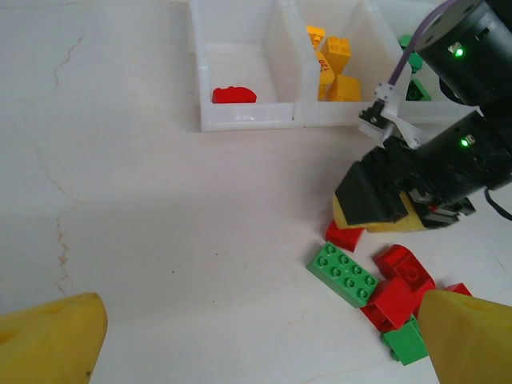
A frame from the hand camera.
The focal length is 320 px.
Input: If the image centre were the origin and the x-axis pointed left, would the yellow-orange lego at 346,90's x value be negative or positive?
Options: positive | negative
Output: negative
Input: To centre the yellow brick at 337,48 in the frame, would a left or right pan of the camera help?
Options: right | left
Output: right
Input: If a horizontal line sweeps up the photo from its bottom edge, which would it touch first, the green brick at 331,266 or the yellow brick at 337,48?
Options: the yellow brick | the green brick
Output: the green brick
